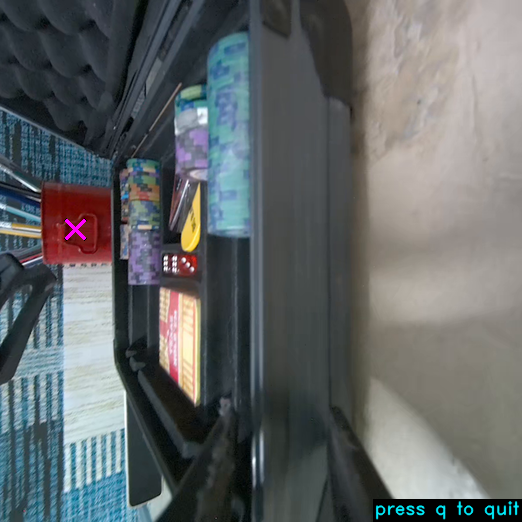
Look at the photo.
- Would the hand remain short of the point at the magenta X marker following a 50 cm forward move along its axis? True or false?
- False
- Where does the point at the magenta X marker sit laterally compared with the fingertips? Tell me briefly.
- Around 23.0 cm left.
